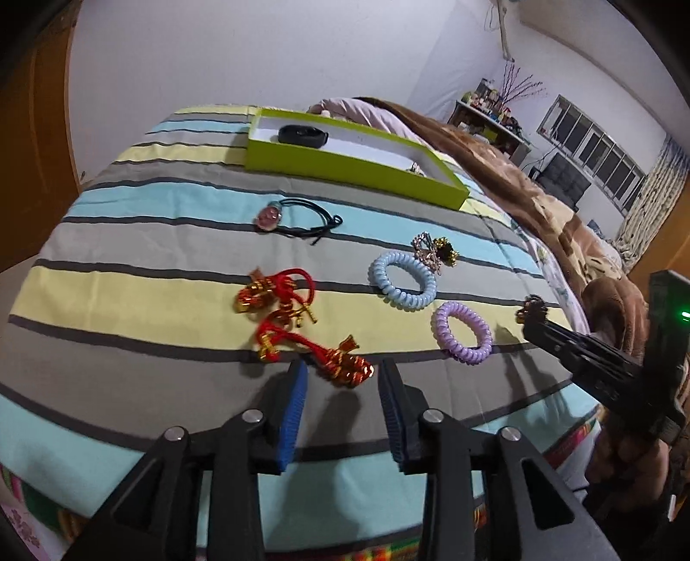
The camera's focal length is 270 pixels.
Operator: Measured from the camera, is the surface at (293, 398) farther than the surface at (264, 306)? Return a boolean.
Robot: False
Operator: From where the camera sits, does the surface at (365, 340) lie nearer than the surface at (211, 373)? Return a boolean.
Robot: False
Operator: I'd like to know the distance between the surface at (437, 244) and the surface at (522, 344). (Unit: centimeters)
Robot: About 12.8 centimetres
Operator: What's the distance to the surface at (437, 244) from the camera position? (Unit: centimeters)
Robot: About 24.0 centimetres
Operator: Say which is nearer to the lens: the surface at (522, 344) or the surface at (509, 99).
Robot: The surface at (522, 344)
